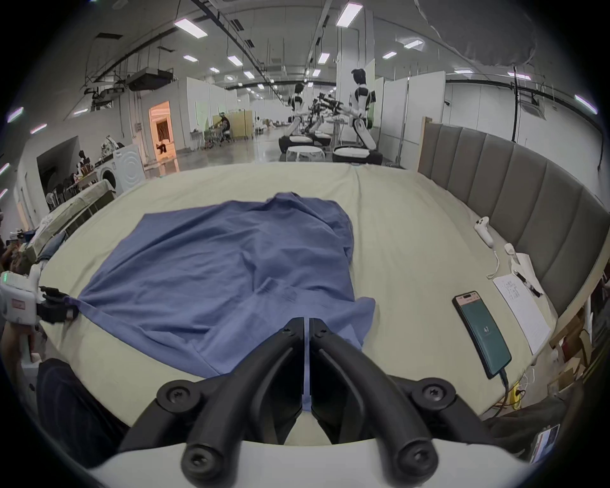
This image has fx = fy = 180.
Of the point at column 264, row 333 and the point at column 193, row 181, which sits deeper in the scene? The point at column 193, row 181
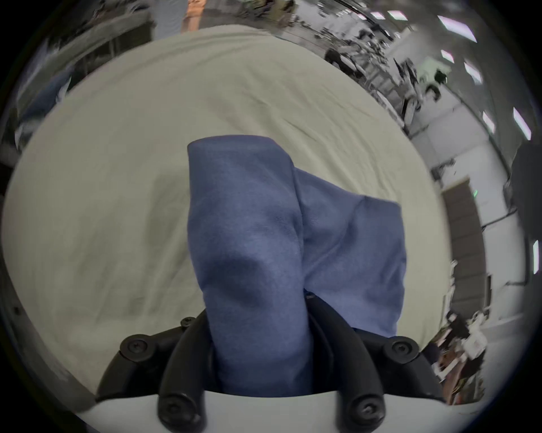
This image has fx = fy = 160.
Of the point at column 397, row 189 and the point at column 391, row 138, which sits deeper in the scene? The point at column 391, row 138
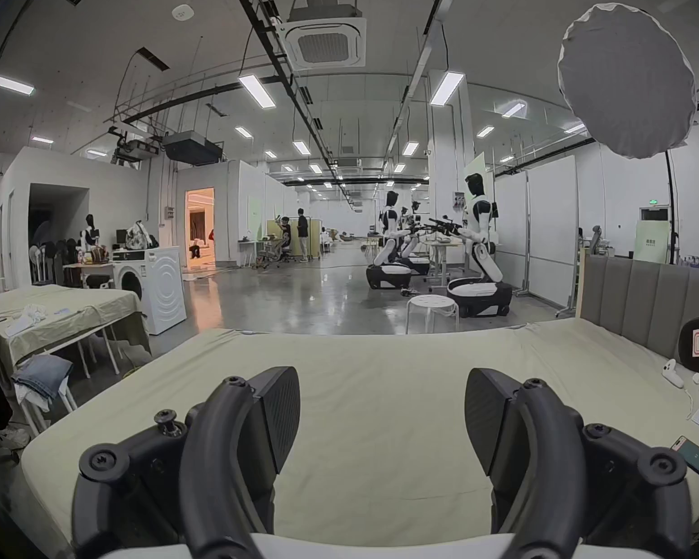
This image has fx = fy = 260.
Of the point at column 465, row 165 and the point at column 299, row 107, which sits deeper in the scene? The point at column 465, row 165
